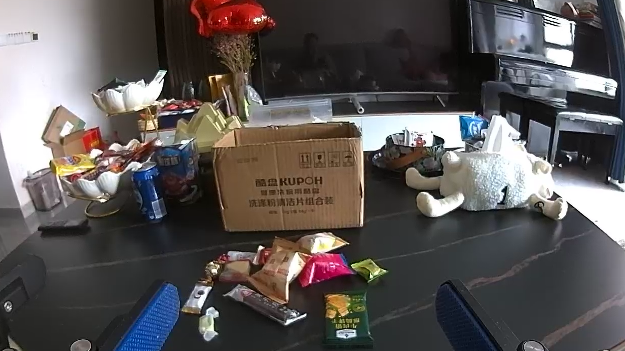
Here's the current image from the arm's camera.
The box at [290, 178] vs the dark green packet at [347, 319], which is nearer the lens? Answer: Looks like the dark green packet.
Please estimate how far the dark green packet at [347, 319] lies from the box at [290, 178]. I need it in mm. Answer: Somewhere around 233 millimetres.
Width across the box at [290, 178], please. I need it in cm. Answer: Probably around 22.9 centimetres.
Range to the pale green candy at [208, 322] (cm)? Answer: The camera is 32.7 centimetres from the pale green candy at [208, 322].
